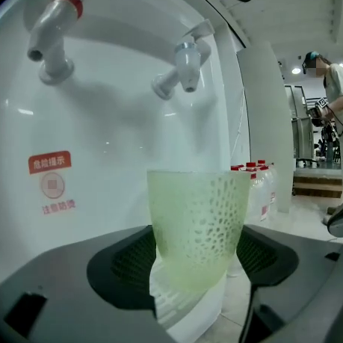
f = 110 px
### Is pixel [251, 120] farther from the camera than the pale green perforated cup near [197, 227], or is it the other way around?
pixel [251, 120]

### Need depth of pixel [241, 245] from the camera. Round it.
~7 cm

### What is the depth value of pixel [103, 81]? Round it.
~8 cm

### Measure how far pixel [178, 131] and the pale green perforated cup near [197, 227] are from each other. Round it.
~11 cm

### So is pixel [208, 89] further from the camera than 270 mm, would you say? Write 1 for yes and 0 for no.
0

